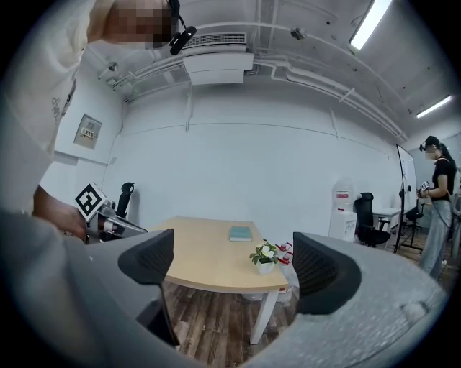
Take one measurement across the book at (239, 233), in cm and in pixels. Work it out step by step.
Actual span ~ 17.0 cm
Opposite edges: (229, 233), (251, 233)
Span in the image = 251 - 229 = 22 px
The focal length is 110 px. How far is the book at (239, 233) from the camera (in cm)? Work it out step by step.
Depth = focal length * actual span / span in the image = 110 * 17.0 / 22 = 85.0 cm
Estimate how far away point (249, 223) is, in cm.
120.7
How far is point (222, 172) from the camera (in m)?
1.414
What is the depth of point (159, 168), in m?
1.480
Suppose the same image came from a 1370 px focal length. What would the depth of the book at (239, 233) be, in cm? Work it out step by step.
Depth = focal length * actual span / span in the image = 1370 * 17.0 / 22 = 1058.6 cm
